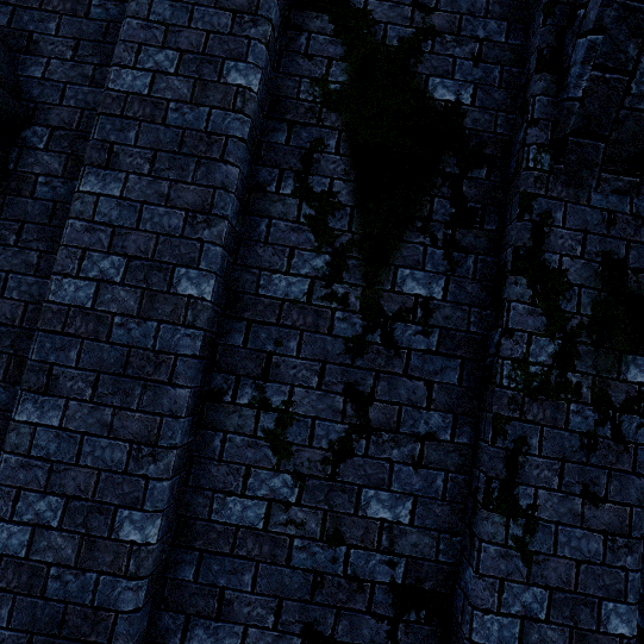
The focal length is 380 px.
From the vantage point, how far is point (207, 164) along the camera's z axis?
2.60 meters

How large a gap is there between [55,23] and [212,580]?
168 inches

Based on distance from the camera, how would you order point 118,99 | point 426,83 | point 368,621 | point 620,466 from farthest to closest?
point 426,83 > point 118,99 > point 368,621 > point 620,466

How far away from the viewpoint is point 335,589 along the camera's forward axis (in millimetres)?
2455

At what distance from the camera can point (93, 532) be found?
2.30 meters

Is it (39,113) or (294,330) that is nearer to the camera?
(294,330)

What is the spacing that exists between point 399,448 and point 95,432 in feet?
6.27

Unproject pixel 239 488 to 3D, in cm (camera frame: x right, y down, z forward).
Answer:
(-54, 112, 257)

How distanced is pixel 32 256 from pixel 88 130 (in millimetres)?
1025

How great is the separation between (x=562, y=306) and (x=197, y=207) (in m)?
2.45

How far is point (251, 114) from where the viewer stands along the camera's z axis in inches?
106

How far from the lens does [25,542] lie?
2.31 meters

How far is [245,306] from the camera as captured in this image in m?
2.75

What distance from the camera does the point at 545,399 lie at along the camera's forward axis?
228 cm

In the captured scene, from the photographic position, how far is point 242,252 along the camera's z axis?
9.20ft

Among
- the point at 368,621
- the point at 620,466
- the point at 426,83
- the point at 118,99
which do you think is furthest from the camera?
the point at 426,83

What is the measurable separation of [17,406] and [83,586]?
1.13 m

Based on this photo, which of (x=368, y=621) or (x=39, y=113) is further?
(x=39, y=113)

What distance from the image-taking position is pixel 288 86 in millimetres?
2976

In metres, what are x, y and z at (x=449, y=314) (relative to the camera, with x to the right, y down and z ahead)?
(0.92, -0.05, 2.67)

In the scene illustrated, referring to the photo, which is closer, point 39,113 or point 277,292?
point 277,292

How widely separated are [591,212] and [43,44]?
4.22m

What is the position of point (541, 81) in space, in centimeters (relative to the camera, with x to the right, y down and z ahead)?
(153, -167, 259)
